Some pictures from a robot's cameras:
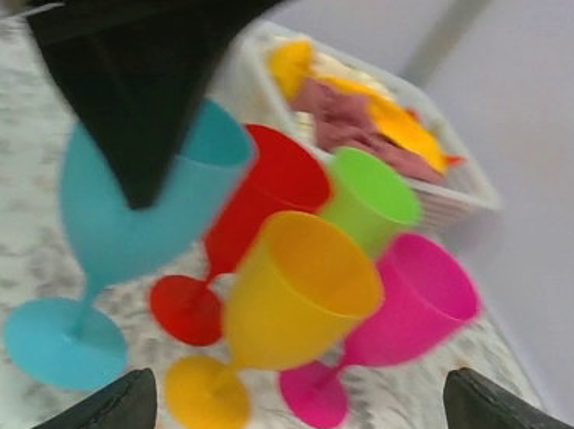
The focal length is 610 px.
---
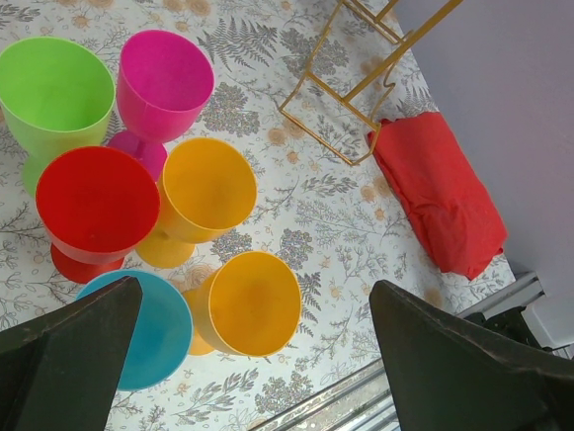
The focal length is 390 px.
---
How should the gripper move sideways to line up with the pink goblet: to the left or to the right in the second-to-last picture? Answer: right
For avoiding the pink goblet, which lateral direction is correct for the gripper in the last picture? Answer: right
